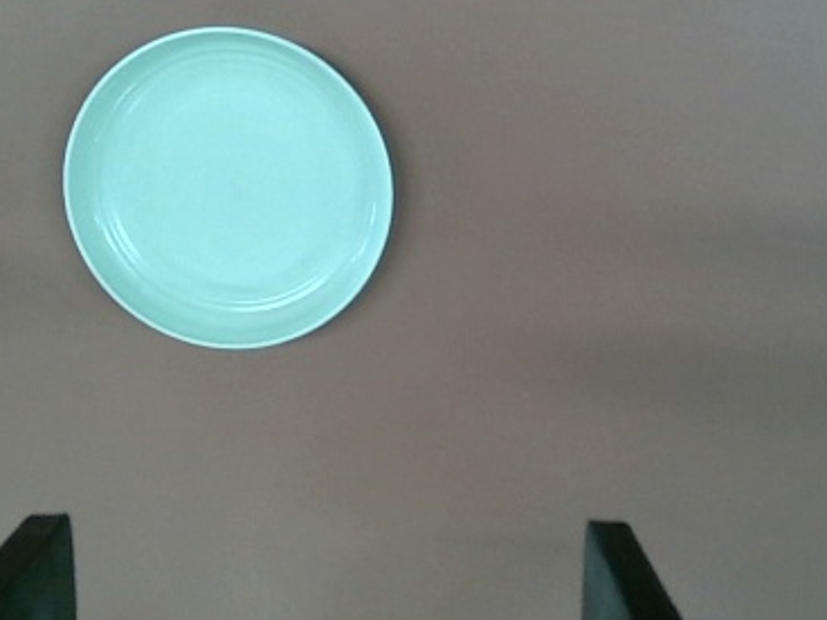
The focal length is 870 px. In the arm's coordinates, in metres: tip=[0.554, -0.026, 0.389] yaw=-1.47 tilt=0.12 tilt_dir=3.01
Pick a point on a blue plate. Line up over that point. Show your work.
Blue plate: pixel (225, 165)
Spot straight below the gripper: (386, 183)
Gap right in the picture ~ -0.100 m
Gap up in the picture ~ 0.009 m
Picture right, in the arm's axes = (cos(yaw), sin(yaw)) = (cos(-1.47), sin(-1.47)) = (0.101, -0.995)
Picture up, in the arm's axes = (-sin(yaw), cos(yaw)) = (0.995, 0.101)
Move = gap right * picture right + gap up * picture up = -0.100 * (0.101, -0.995) + 0.009 * (0.995, 0.101) = (-0.001, 0.100) m
New position = tip + move = (0.554, -0.026) + (-0.001, 0.100) = (0.553, 0.074) m
Distance to move = sqrt((-0.001)**2 + 0.100**2) = 0.100 m
Lined up before the move (within 0.02 m)? 0.100 >= 0.02, so no
